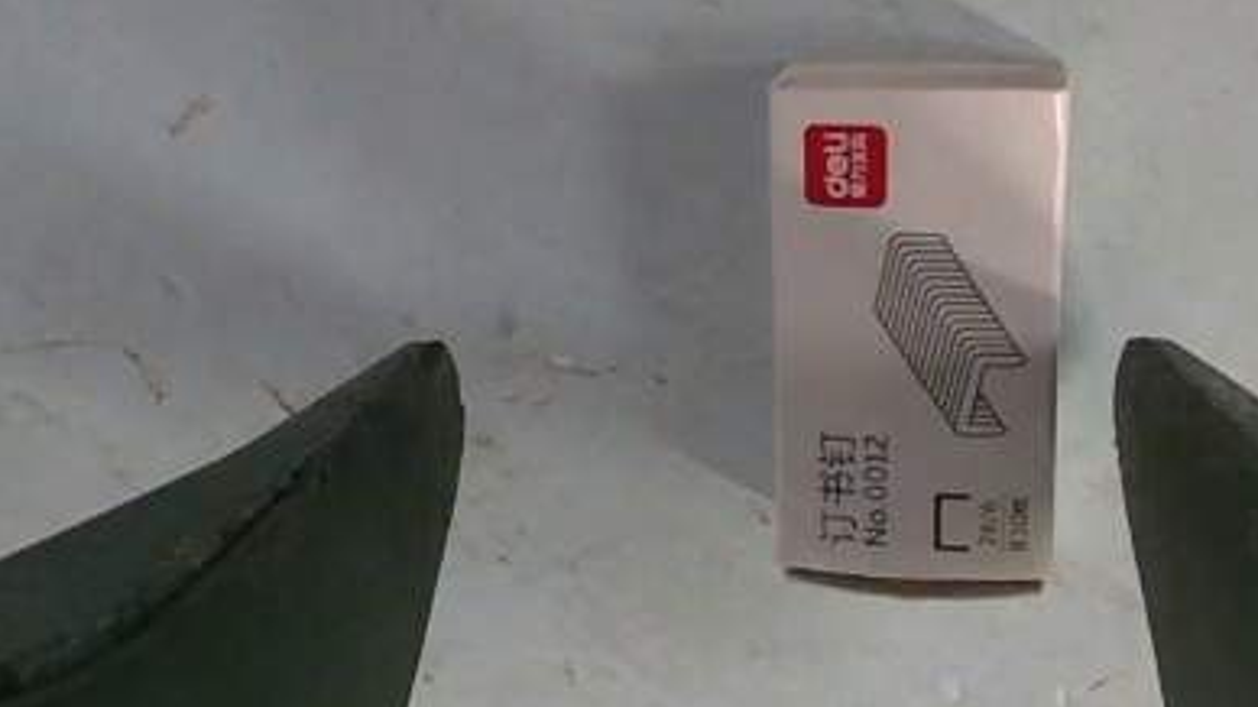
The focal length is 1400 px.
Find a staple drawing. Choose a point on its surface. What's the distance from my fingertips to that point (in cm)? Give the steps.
Where the fingertips would meet: pixel (784, 367), depth ≈ 14.9 cm
Staple drawing: pixel (922, 322), depth ≈ 14.4 cm
Ahead = object depth - fingertip depth = 14.4 - 14.9 = -0.5 cm
Right of the fingertips ≈ 1.4 cm
Down from the fingertips ≈ -0.5 cm
Straight-line distance = √(ahead² + right² + down²) = √((-0.5)² + 1.4² + (-0.5)²) = 1.6 cm
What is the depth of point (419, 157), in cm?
16.6
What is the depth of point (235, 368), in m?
0.177
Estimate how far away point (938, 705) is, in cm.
17.4
